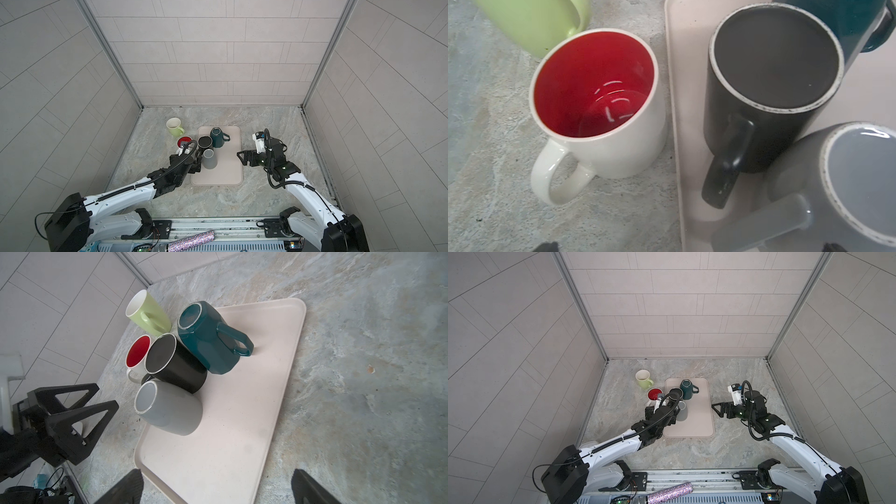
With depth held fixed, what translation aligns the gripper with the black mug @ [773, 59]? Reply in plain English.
Translate 4.8 cm to the right and 3.3 cm up.
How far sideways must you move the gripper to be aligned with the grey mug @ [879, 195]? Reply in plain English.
Probably 8.0 cm to the right.
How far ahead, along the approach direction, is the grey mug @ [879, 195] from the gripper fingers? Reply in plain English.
2.4 cm or so.
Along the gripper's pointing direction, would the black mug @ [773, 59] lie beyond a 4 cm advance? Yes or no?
Yes.
